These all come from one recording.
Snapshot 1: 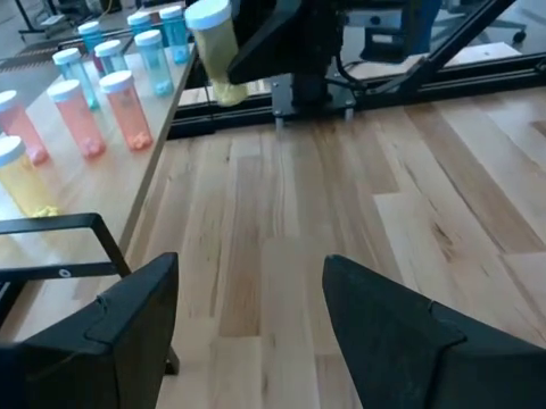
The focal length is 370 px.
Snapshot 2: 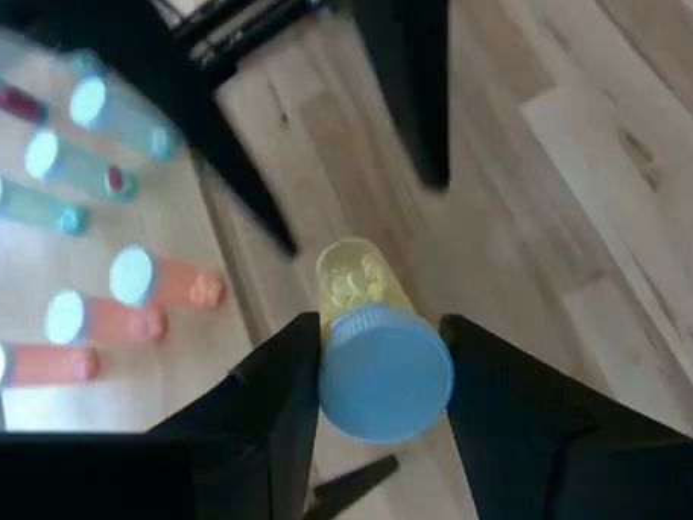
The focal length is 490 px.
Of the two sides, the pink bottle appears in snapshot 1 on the left.
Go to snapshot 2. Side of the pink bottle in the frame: left.
